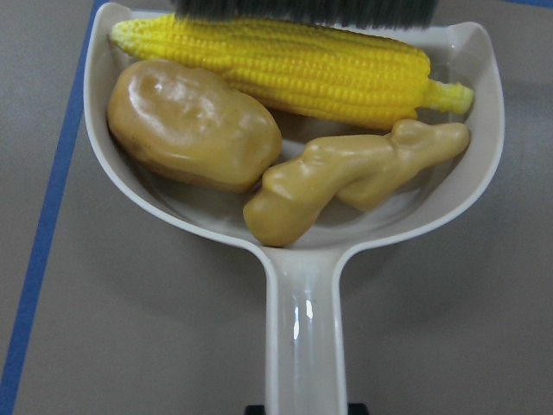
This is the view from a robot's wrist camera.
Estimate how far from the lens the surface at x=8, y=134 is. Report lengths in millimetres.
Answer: 241 millimeters.
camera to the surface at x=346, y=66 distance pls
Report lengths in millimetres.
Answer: 217 millimeters.
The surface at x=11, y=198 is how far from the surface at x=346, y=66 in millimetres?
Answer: 205 millimeters.
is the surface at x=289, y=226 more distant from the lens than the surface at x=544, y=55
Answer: No.
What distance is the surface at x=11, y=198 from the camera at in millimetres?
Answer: 233 millimeters.
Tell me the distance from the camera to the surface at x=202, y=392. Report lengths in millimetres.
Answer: 217 millimeters.
